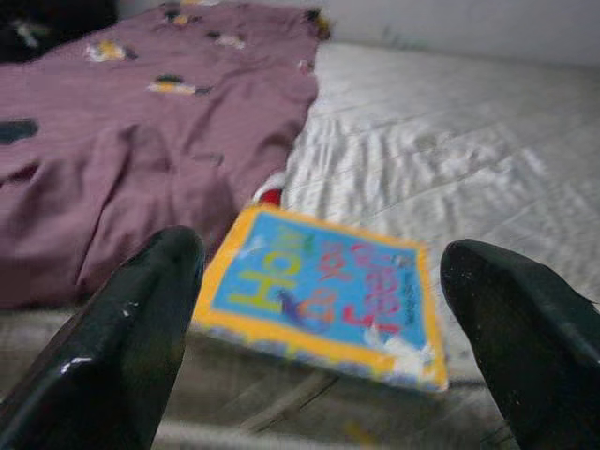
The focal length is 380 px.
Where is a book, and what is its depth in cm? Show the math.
Location: (328, 291)
Opposite edges: (210, 264), (436, 322)
Size in pixels = sqrt((436 - 210)^2 + (322 - 264)^2) = 233 px
True size ≈ 18.8 cm
Distance from the camera = focal length * true size / size in pixels = 380 * 18.8 / 233 = 30.7 cm
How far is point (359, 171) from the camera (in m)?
0.54
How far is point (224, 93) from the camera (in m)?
0.70
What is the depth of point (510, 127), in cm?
75.3
